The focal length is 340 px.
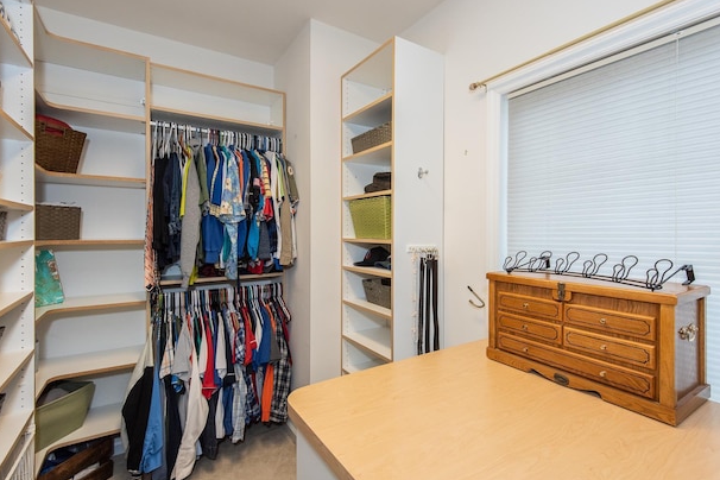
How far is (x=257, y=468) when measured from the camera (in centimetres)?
204

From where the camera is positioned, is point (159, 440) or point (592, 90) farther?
point (159, 440)

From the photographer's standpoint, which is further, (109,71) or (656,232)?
(109,71)

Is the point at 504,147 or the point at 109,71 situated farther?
the point at 109,71

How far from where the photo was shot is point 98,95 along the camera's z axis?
87.8 inches

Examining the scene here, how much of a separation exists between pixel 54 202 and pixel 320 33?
194cm

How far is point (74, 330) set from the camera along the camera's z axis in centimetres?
219

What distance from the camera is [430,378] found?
1.16 meters

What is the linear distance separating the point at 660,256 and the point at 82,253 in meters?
3.00

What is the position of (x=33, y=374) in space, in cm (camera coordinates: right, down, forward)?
(-141, 58, 150)

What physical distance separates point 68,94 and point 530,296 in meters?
2.82

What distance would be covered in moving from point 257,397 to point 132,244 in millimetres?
1309

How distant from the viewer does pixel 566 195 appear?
57.1 inches

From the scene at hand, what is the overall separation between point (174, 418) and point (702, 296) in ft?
7.98

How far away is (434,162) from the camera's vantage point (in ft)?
6.25

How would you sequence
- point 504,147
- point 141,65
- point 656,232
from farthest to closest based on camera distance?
point 141,65, point 504,147, point 656,232

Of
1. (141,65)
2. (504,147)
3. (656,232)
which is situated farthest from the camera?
(141,65)

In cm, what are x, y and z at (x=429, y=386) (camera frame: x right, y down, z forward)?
(22, 47, 110)

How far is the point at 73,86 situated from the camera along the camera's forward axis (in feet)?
7.12

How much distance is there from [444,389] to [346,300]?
1.24 metres

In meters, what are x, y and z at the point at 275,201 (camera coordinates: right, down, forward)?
(-0.56, -0.26, 2.29)

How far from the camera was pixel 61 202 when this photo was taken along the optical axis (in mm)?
2089

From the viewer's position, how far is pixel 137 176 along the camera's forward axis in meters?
2.34
